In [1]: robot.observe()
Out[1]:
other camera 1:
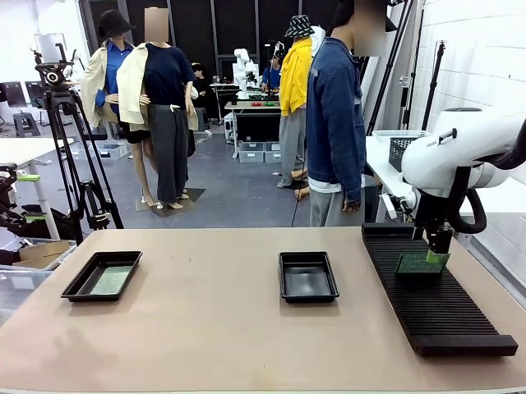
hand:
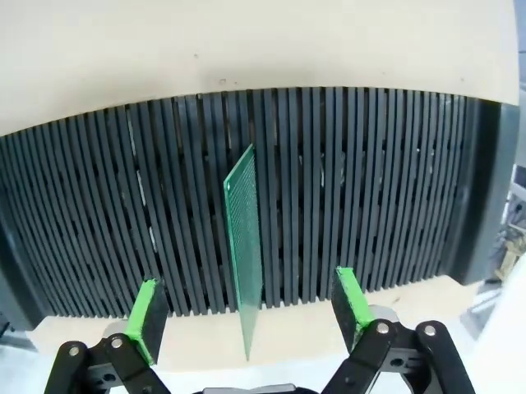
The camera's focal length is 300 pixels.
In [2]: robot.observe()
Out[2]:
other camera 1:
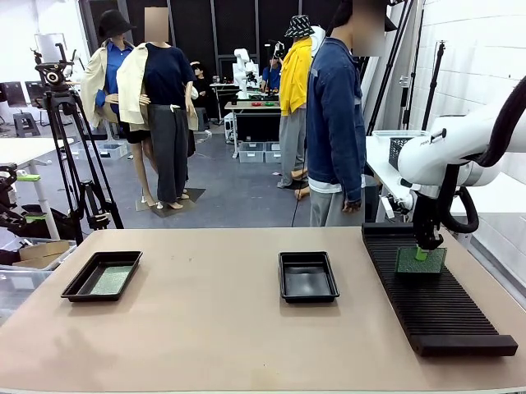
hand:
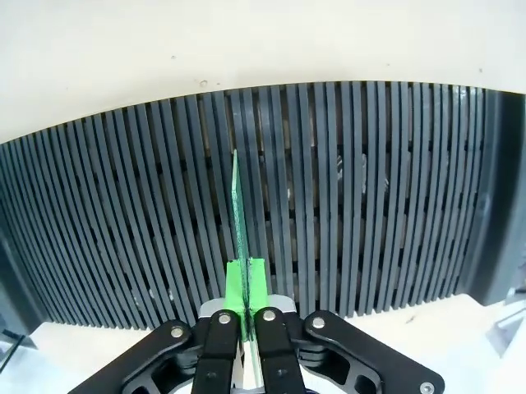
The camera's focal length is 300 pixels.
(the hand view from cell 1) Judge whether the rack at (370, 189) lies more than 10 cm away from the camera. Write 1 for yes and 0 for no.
1
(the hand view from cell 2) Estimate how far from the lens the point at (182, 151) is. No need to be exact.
17 cm
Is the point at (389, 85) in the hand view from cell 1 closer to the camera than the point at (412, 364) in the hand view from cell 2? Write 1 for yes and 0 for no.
0
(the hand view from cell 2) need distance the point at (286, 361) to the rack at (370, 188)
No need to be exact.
13 cm
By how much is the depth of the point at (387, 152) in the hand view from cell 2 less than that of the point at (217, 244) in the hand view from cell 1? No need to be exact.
5 cm
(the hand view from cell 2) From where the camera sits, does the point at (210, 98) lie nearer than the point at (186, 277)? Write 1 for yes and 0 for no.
1
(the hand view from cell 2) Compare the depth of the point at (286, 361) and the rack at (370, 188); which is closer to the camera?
the point at (286, 361)
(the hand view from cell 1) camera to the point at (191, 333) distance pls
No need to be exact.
27 cm
